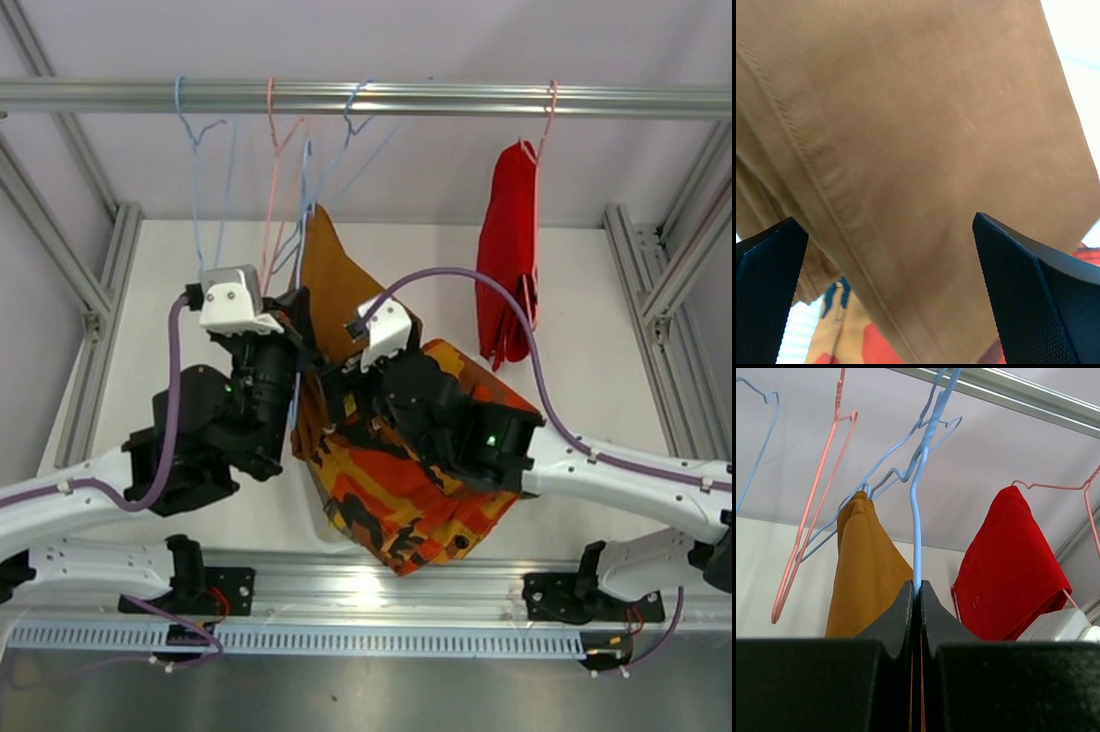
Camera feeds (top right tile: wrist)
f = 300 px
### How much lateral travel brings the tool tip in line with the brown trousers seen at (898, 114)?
Approximately 3mm right.

